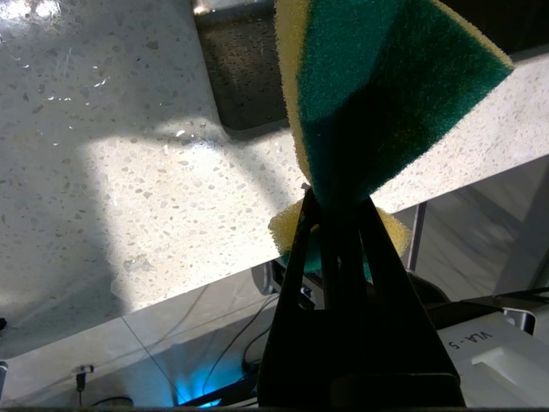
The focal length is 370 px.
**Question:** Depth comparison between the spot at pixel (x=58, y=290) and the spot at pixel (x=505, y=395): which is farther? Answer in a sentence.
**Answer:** It would be the spot at pixel (x=505, y=395).

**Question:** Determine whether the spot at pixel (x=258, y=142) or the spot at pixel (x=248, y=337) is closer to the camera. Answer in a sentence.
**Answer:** The spot at pixel (x=258, y=142) sits closer.

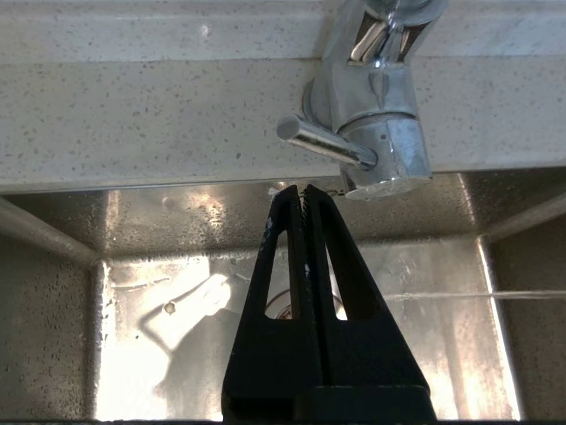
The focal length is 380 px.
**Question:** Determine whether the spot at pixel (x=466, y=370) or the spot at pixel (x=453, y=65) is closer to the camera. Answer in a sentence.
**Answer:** The spot at pixel (x=453, y=65) sits closer.

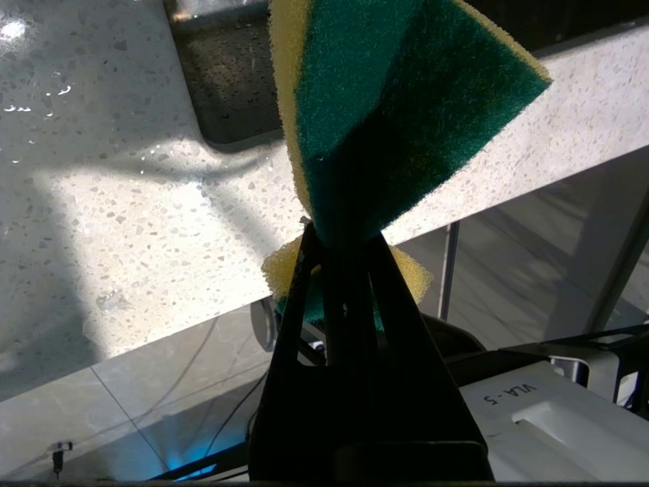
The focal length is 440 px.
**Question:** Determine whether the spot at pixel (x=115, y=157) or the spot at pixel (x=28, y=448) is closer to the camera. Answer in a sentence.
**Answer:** The spot at pixel (x=115, y=157) sits closer.

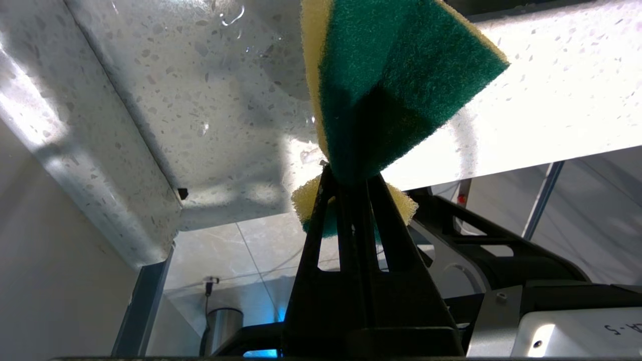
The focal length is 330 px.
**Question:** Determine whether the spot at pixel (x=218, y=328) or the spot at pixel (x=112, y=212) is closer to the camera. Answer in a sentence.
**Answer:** The spot at pixel (x=112, y=212) sits closer.

